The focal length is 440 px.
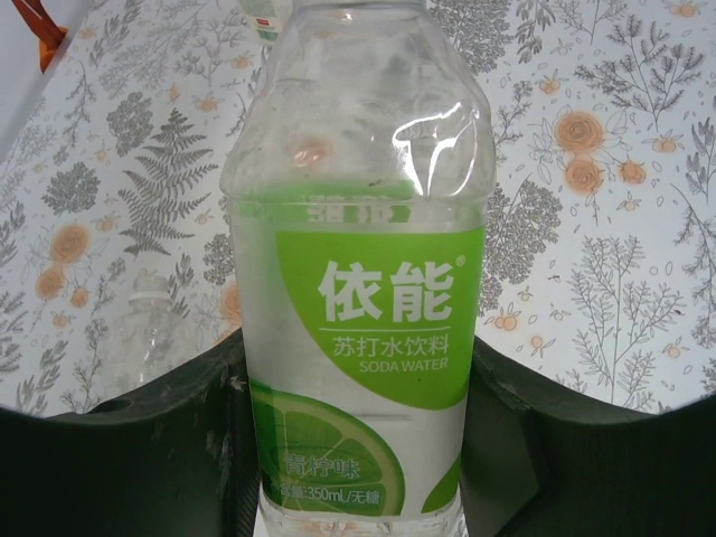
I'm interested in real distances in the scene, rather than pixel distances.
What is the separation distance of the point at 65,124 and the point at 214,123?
174 millimetres

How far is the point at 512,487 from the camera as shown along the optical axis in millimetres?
72

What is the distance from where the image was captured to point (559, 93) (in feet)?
1.278

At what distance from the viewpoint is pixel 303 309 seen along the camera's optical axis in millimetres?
87

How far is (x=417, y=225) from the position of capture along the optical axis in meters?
0.082

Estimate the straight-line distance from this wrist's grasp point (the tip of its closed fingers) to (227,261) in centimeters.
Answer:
27.3

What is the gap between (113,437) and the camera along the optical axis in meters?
0.052

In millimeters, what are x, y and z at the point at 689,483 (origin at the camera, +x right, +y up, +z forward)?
(29, -18, 37)

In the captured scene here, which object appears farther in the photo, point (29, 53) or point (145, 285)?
point (29, 53)

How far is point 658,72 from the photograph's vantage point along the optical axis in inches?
14.99

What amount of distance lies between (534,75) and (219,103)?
12.01 inches

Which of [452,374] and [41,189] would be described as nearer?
[452,374]

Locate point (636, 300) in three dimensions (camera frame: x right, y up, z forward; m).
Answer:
(0.217, -0.024, 0.334)

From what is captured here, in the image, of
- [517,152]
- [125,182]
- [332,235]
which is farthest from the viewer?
[125,182]

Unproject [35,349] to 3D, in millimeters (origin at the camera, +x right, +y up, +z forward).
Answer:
(-296, -74, 403)

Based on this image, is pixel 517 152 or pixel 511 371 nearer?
pixel 511 371

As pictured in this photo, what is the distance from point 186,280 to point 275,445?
328 mm

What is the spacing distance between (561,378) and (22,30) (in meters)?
0.657

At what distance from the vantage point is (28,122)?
0.477m

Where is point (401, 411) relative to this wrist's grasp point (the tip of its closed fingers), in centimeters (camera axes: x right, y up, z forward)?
(0.9, -1.2, -5.6)

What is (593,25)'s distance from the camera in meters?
0.403

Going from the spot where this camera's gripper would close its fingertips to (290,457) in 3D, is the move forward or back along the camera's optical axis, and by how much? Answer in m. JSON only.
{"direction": "back", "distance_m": 0.050}

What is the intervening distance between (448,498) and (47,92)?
1.914 feet

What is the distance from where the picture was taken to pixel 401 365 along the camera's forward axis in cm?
9.0

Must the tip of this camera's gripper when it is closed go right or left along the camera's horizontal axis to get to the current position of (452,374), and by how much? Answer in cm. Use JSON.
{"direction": "right", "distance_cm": 2.0}

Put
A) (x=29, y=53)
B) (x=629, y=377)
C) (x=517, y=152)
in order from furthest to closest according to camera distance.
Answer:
(x=29, y=53) → (x=517, y=152) → (x=629, y=377)

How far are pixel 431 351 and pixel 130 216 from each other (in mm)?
414
